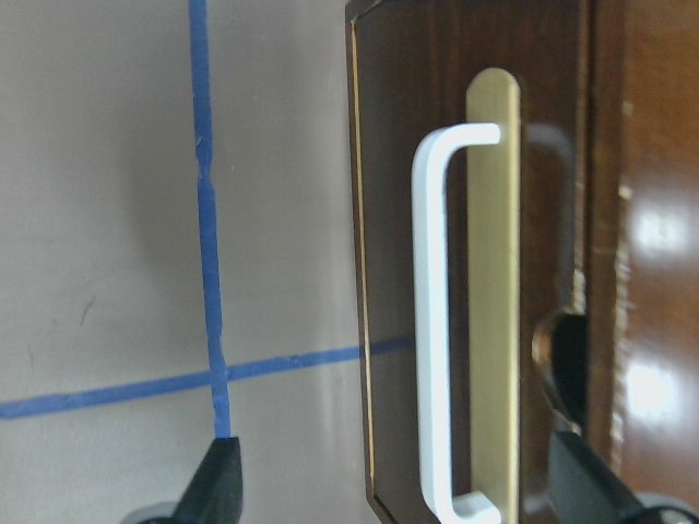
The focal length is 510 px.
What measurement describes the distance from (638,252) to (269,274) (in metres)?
0.23

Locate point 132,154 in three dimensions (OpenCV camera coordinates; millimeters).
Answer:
(-126, -61, 287)

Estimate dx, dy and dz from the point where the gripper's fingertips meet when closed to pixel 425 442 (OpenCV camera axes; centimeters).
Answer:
(2.0, 2.2, 6.3)

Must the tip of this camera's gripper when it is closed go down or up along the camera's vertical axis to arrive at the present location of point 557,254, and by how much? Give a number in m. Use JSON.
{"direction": "up", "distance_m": 0.061}

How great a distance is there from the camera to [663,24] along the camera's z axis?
0.471 ft

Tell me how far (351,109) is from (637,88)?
0.20 metres

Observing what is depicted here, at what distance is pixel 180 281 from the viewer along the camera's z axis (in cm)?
30.7

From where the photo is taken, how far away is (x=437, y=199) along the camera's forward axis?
20.4 cm

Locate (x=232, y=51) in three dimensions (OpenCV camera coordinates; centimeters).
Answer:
(-7.2, -12.4, 29.9)

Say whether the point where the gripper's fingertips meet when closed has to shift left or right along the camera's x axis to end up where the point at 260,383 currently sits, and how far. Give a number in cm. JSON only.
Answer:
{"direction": "left", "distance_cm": 7.4}

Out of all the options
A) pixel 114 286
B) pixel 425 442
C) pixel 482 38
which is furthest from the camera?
pixel 114 286

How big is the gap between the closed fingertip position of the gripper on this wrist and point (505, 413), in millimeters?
64

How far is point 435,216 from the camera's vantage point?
20.5 cm

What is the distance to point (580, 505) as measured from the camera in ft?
0.41

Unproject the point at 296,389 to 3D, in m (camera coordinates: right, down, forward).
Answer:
(-0.040, 0.088, 0.348)

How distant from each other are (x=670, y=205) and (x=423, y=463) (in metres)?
0.14

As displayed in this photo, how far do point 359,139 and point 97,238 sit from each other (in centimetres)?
16.4

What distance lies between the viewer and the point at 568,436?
13.8 cm

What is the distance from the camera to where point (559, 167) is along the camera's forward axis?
16.9cm

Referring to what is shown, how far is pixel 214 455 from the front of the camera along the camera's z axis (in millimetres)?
133

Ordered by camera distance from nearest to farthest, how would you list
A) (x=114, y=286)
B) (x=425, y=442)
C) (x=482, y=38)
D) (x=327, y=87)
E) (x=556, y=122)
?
(x=556, y=122)
(x=482, y=38)
(x=425, y=442)
(x=114, y=286)
(x=327, y=87)

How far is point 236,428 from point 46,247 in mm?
161

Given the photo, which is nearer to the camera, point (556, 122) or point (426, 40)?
point (556, 122)

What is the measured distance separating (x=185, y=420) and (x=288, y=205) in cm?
15.2

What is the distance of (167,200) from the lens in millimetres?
297

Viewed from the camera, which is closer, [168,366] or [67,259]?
[67,259]

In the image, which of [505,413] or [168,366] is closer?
[505,413]
